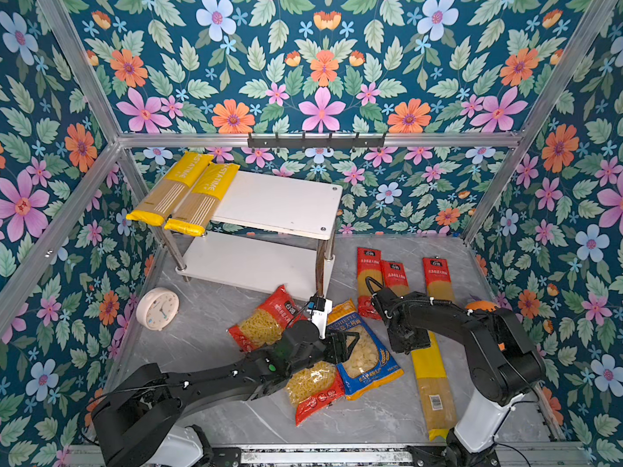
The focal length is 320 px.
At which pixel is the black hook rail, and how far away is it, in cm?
(276, 142), 94.2 cm
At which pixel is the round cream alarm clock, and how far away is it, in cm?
(156, 308), 93.7 cm
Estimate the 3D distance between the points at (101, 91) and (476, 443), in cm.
120.5
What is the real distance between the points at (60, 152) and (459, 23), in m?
0.977
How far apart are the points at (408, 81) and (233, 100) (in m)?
0.465
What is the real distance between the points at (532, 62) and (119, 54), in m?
1.022
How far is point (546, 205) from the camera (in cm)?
88.2
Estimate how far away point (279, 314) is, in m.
0.942
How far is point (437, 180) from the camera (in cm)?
108.4
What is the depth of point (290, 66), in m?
0.804
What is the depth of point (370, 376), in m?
0.862
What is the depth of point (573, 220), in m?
0.798
